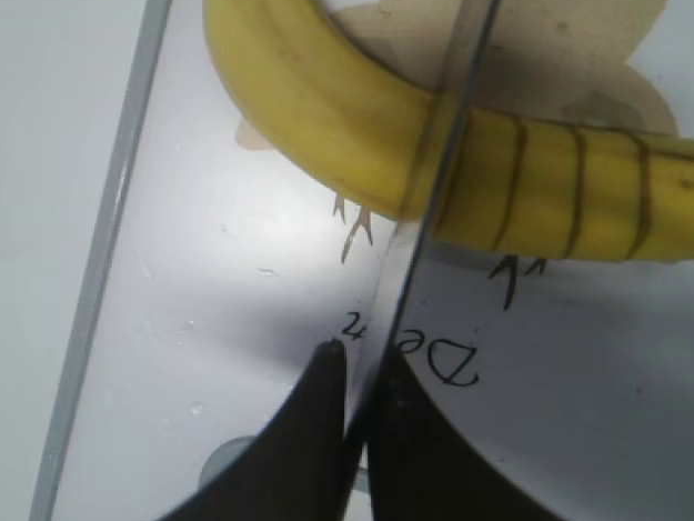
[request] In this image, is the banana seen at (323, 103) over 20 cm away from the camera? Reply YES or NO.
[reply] NO
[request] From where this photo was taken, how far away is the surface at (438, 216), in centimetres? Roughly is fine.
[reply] 14 cm
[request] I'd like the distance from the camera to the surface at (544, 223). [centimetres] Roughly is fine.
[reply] 14 cm
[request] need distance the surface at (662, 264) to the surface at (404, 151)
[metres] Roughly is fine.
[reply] 0.09 m
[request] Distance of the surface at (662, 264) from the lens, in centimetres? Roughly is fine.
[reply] 16 cm
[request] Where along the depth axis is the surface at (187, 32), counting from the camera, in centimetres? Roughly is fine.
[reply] 17 cm
